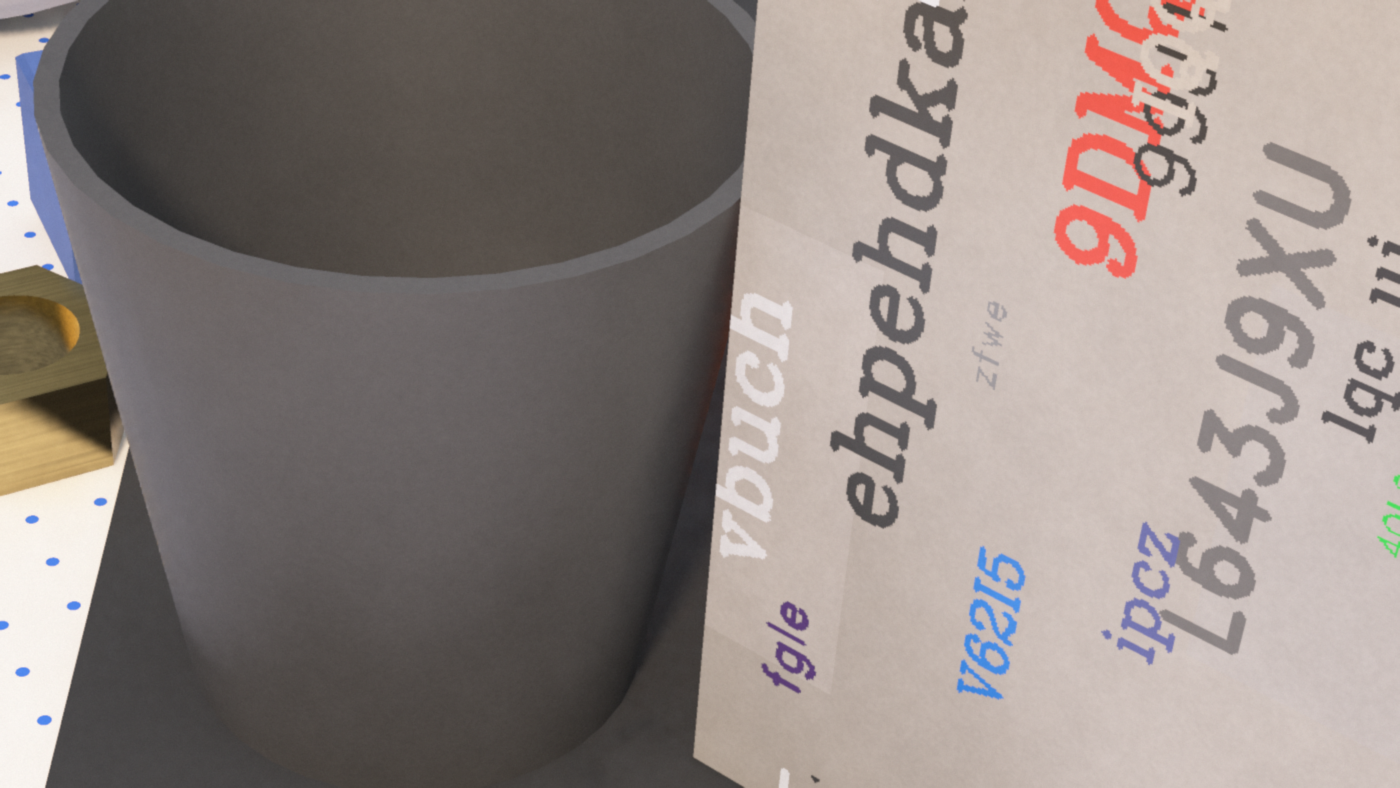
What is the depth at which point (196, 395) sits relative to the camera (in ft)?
1.010

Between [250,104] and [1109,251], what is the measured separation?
0.441ft

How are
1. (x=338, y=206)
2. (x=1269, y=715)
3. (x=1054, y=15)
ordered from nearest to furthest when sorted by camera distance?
(x=1054, y=15), (x=1269, y=715), (x=338, y=206)

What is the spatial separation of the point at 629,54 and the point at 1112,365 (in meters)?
0.100

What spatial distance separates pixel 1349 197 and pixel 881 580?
0.087m

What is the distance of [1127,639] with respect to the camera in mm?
301

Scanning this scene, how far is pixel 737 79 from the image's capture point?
33.8 cm

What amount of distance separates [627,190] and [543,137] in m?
0.015

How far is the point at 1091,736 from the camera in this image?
0.311 m

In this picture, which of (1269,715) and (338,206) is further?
(338,206)

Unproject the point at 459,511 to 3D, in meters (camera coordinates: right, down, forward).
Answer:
(-0.028, 0.014, 0.314)

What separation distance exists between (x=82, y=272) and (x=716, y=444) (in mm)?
127

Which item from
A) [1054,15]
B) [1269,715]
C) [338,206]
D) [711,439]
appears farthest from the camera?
[711,439]

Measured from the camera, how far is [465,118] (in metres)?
0.370

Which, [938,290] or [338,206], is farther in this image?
[338,206]

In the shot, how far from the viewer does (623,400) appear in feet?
1.026

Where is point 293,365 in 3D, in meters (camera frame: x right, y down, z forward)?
(-0.045, -0.003, 0.297)

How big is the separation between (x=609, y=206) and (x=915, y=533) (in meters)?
0.078

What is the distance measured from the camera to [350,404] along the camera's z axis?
0.300 meters

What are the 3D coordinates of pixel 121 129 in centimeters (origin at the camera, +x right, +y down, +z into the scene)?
(-7.4, -3.4, 34.0)

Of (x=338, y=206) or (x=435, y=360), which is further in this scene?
(x=338, y=206)

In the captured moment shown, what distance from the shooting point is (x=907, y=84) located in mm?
283

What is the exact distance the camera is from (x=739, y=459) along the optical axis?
0.327 metres
